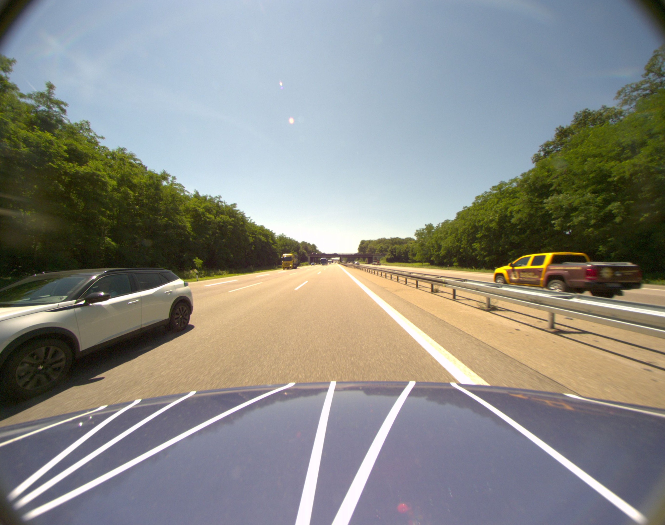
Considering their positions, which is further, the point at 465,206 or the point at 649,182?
the point at 465,206

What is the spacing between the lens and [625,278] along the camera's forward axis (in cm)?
697

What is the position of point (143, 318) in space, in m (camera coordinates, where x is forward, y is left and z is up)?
(4.45, 3.63, -1.01)

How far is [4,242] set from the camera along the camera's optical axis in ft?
51.6

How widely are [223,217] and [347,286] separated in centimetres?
3580

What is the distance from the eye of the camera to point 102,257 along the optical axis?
2333 centimetres

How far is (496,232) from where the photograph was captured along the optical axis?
40.9 meters

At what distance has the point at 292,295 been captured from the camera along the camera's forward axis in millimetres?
11896

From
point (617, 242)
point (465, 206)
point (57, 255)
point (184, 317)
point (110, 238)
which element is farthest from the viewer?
point (465, 206)

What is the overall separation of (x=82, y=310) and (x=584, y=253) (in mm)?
41772

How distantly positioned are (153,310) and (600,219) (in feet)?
119

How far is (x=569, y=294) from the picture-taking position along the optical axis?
858 centimetres

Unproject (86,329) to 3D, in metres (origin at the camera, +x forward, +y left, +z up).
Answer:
(3.45, 3.66, -0.95)

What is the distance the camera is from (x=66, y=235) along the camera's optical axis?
1836 centimetres

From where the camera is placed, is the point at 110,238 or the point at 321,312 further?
the point at 110,238

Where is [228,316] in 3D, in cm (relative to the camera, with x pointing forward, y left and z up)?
(755, 341, -165)

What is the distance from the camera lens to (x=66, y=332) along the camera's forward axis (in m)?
3.20

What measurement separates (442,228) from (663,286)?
5576cm

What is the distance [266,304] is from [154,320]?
16.0ft

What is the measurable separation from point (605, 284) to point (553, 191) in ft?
89.6

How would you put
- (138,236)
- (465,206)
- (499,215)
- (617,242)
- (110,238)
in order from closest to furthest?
1. (617,242)
2. (110,238)
3. (138,236)
4. (499,215)
5. (465,206)

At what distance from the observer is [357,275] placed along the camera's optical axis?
80.8 ft
